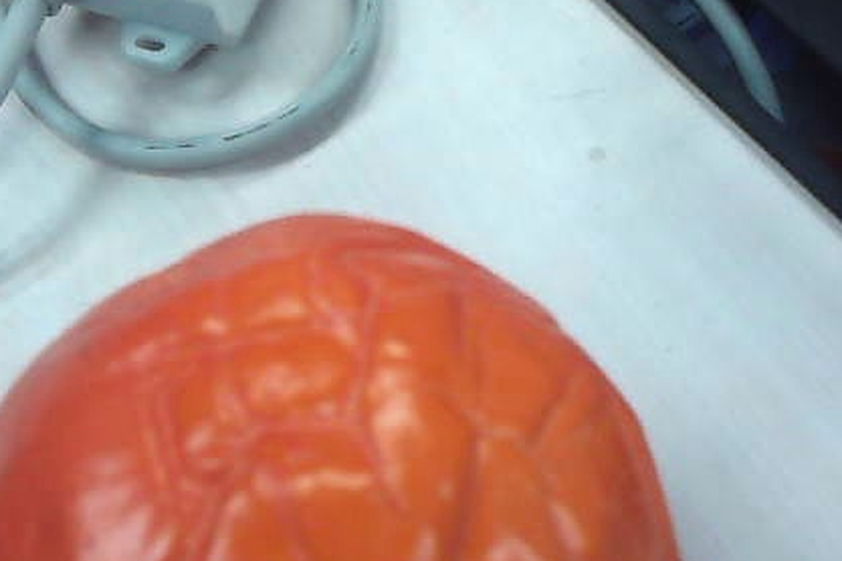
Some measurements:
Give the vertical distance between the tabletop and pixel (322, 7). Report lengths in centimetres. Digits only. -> 0.0
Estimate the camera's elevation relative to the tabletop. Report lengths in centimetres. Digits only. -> 18.0
